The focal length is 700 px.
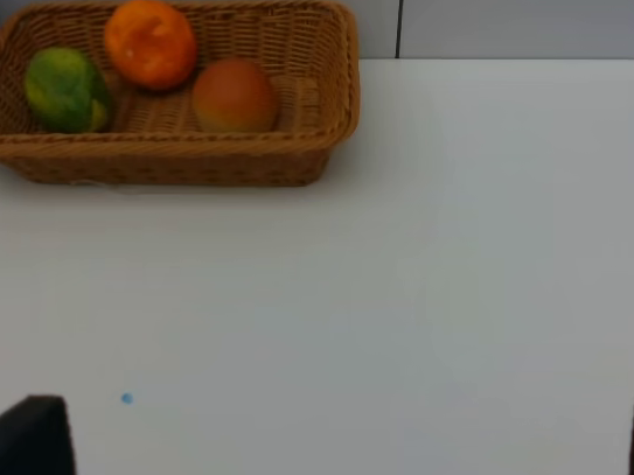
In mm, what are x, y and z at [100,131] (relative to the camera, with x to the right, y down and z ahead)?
(-173, -85, 571)

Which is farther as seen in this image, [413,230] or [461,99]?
[461,99]

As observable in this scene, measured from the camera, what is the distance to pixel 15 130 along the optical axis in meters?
0.57

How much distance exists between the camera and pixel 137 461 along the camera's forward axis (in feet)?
1.31

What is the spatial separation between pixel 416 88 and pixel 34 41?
338mm

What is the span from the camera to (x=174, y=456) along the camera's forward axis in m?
0.40

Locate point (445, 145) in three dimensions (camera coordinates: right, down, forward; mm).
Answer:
(108, -77, 590)

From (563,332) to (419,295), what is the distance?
0.10m

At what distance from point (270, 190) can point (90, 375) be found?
0.646ft

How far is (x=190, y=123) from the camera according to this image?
1.951 ft

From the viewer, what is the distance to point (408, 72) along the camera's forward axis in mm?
666

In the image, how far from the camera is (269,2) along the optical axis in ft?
2.01

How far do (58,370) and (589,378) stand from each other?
0.33 meters

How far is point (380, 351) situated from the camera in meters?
0.45

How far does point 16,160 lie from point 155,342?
17.7cm

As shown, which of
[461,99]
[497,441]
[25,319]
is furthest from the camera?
[461,99]

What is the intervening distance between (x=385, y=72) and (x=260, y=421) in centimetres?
38.0

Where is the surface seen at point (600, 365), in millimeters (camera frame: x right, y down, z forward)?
(176, 79, 435)

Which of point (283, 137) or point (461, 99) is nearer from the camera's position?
point (283, 137)

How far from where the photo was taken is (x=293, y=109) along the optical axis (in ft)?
2.00

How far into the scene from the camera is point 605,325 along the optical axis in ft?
1.50

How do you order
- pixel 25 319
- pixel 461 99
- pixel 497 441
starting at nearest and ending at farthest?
pixel 497 441, pixel 25 319, pixel 461 99

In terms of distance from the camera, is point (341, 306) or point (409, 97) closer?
point (341, 306)
